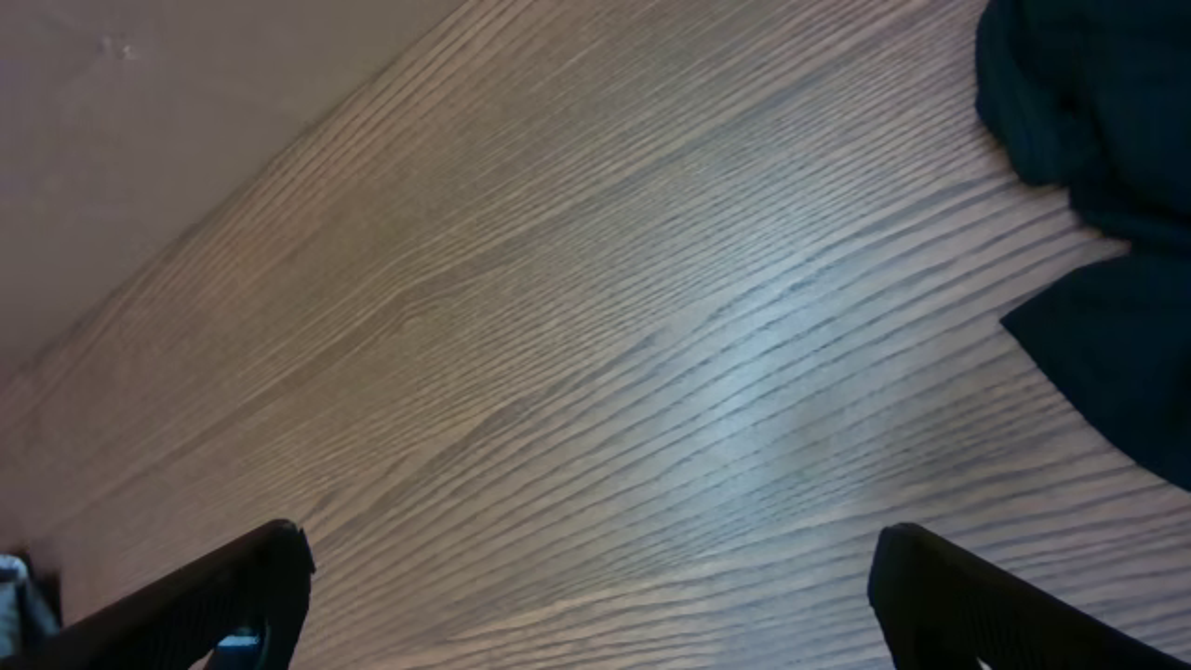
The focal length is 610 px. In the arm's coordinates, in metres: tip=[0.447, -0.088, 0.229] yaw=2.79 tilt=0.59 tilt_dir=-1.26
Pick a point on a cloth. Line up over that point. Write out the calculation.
Cloth: pixel (1082, 58)
Spot straight below the gripper: (766, 413)
Offset right in the image ≈ 0.127 m
Offset up in the image ≈ 0.152 m
Image right, in the arm's axes = (cos(yaw), sin(yaw)) = (cos(2.79), sin(2.79)) = (-0.939, 0.344)
Image up, in the arm's axes = (-sin(yaw), cos(yaw)) = (-0.344, -0.939)
Move = offset right · image right + offset up · image up = 0.127 · (-0.939, 0.344) + 0.152 · (-0.344, -0.939) = (-0.172, -0.099) m
Goal = tip + move = (0.447, -0.088) + (-0.172, -0.099) = (0.275, -0.187) m
Length of the move = √((-0.172)² + (-0.099)²) = 0.198 m
Lined up already (within 0.02 m)? 0.198 ≥ 0.02, so no
